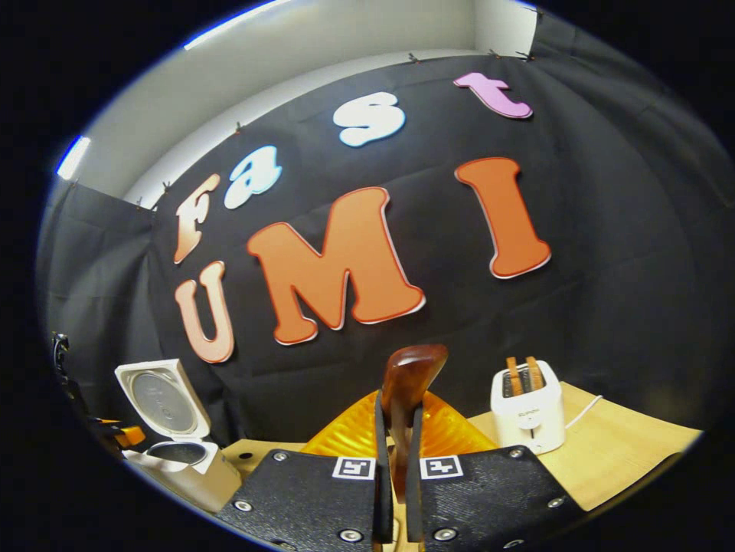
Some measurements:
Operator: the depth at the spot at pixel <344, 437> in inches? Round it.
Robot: 3 in
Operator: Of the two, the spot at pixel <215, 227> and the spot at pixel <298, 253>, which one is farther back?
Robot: the spot at pixel <215, 227>
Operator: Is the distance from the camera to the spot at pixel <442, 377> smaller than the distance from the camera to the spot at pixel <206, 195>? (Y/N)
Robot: Y
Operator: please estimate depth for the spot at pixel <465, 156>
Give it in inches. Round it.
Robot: 20 in
